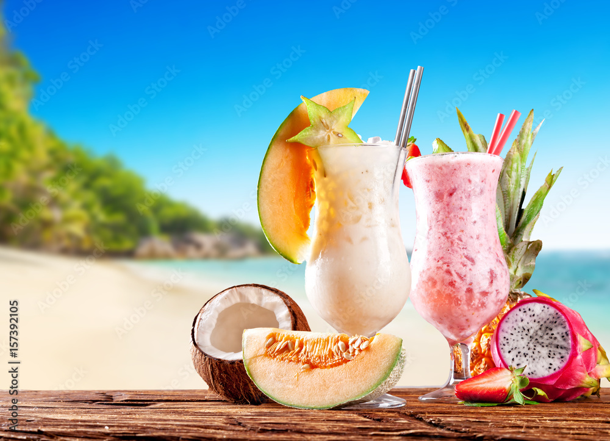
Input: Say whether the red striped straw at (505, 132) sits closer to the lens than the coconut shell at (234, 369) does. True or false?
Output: false
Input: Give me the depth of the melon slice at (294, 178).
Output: 71.2 cm
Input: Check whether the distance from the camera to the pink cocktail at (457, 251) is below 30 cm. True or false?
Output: false
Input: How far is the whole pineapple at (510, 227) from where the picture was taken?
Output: 78.5 cm
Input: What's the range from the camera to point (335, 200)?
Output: 69.0 cm
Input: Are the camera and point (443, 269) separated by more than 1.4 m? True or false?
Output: false
